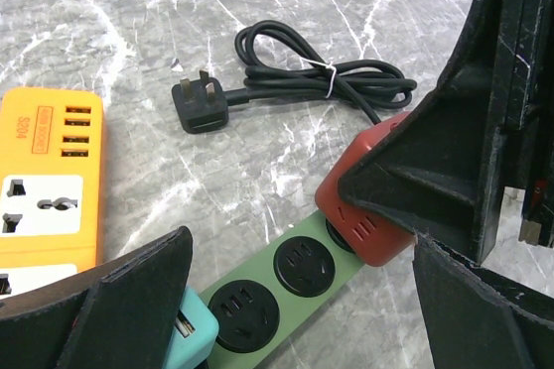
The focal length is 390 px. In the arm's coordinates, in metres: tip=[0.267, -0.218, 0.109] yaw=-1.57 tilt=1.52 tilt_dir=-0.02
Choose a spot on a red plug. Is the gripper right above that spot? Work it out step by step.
Red plug: at (375, 238)
Spot straight below the gripper: (257, 305)
Offset right in the image ≈ 0.049 m
Offset up in the image ≈ 0.027 m
Image right, in the arm's axes = (cos(yaw), sin(yaw)) = (cos(-1.57), sin(-1.57)) = (0.001, -1.000)
Image up, in the arm's axes = (-sin(yaw), cos(yaw)) = (1.000, 0.001)
Move = offset right × image right + offset up × image up = 0.049 × (0.001, -1.000) + 0.027 × (1.000, 0.001) = (0.027, -0.049) m
Goal = tip + move = (0.267, -0.218) + (0.027, -0.049) = (0.294, -0.267) m
Distance to move = √(0.027² + (-0.049)²) = 0.056 m
Lined up (within 0.02 m)? 0.056 ≥ 0.02, so no
